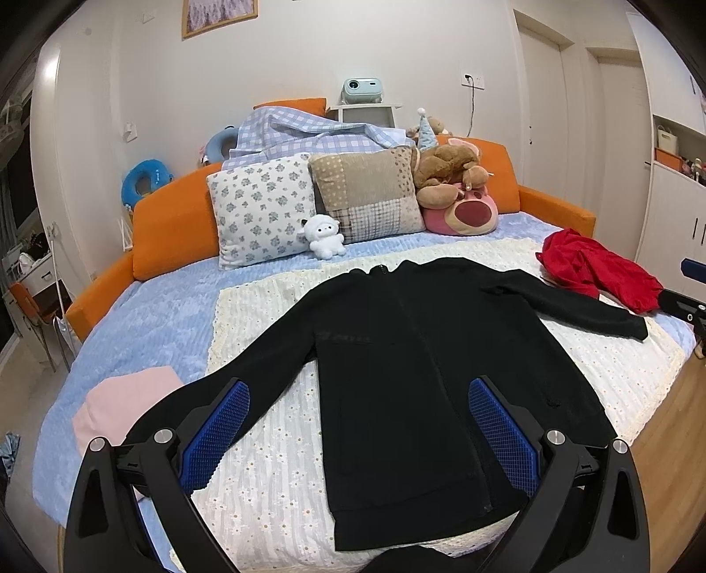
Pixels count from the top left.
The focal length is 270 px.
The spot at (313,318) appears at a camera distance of 593 mm.
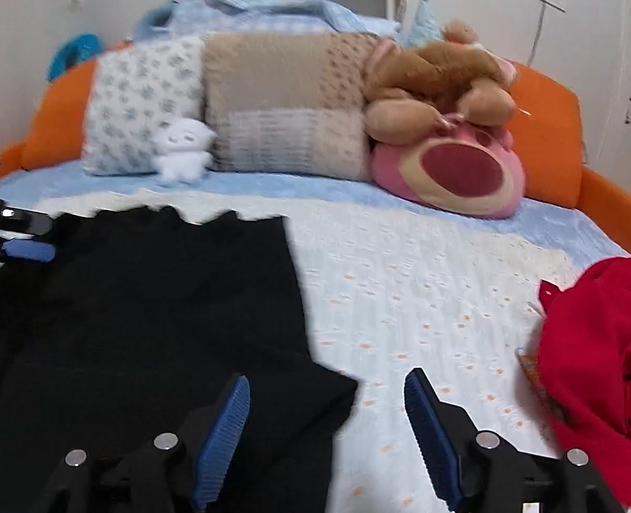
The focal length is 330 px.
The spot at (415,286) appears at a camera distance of 342 mm.
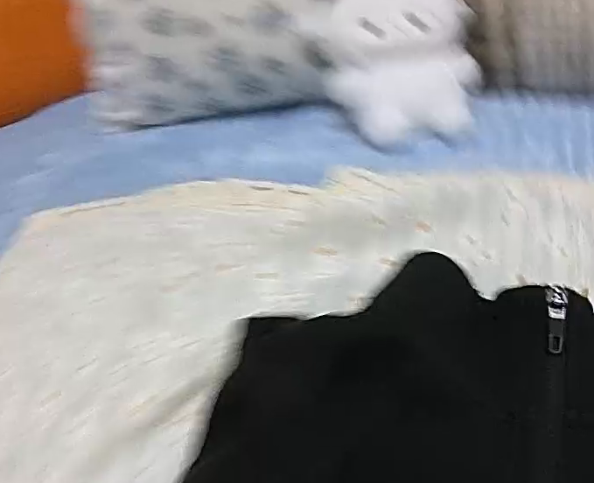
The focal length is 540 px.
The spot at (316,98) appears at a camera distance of 558 mm.
